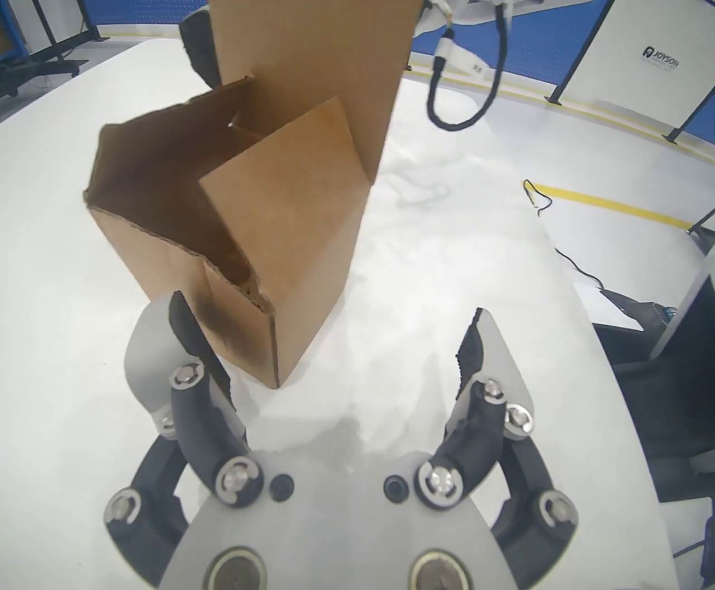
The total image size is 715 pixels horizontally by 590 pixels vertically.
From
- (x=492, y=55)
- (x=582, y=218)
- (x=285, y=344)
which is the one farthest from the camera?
(x=492, y=55)

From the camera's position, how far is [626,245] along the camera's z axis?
4.306 ft

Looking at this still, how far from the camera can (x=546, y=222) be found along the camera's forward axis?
132.9 centimetres

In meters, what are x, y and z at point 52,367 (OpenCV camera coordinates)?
(-0.153, 0.035, 0.130)

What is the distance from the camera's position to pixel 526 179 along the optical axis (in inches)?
60.99

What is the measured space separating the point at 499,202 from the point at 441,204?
0.074 meters

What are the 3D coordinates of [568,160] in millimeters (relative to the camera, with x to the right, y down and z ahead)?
(1608, -989, 1785)

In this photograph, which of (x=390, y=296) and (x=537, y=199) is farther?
(x=537, y=199)

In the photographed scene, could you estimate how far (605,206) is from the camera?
150.1 cm

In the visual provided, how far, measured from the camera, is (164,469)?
0.071m

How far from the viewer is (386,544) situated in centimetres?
4.9

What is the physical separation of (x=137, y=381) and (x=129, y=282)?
0.118 metres

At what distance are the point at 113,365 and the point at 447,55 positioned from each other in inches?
10.11

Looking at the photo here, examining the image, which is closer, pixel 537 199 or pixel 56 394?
pixel 56 394

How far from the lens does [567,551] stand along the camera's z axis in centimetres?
11.6

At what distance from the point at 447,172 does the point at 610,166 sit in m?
2.571

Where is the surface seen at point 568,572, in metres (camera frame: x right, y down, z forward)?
(0.109, 0.131, 0.111)

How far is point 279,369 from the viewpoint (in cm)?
12.1

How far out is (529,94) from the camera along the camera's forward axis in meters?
2.499

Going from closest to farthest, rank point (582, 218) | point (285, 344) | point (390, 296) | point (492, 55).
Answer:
1. point (285, 344)
2. point (390, 296)
3. point (582, 218)
4. point (492, 55)

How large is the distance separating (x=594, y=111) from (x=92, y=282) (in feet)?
13.462

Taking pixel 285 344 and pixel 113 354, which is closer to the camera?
pixel 285 344

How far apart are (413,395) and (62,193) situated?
30.8 cm
